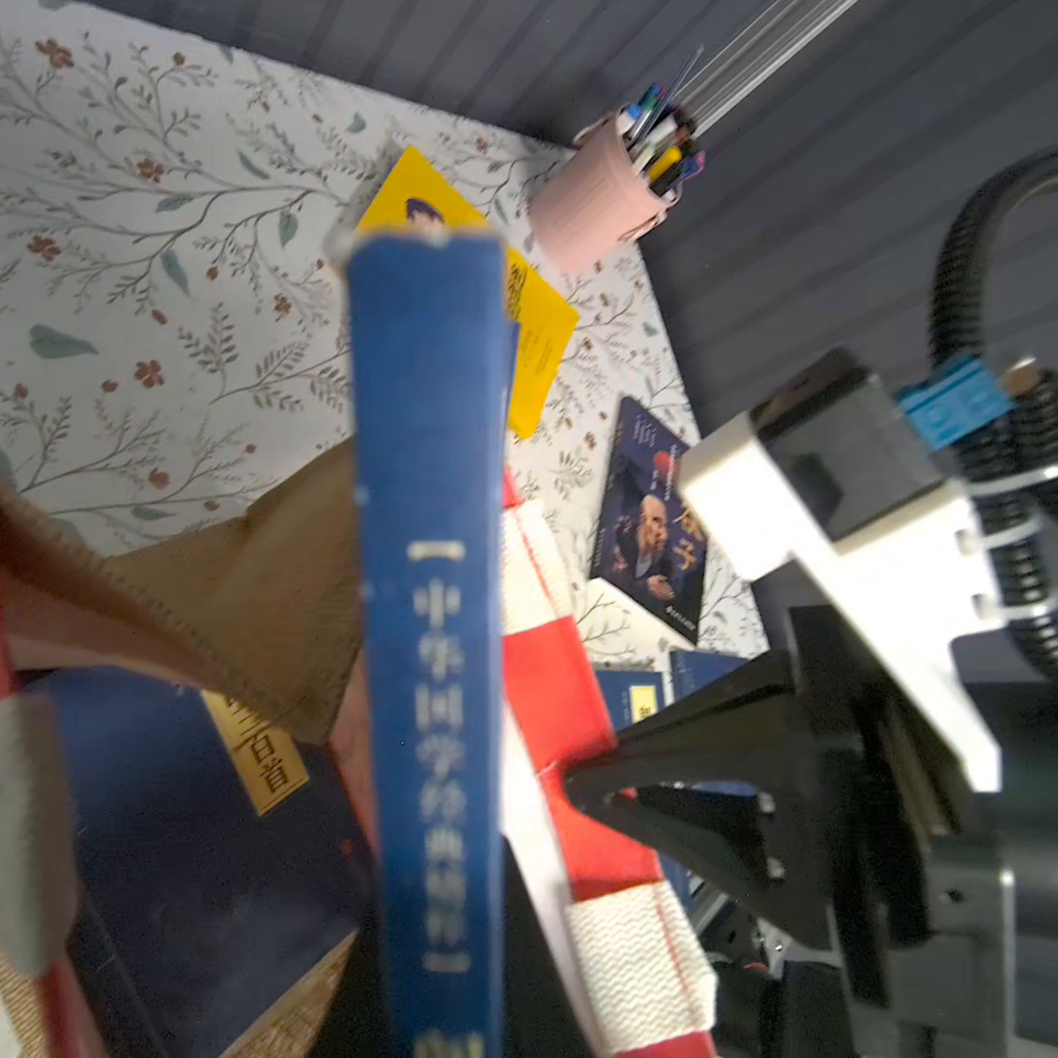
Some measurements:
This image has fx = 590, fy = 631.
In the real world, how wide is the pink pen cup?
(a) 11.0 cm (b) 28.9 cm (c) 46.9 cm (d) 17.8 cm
a
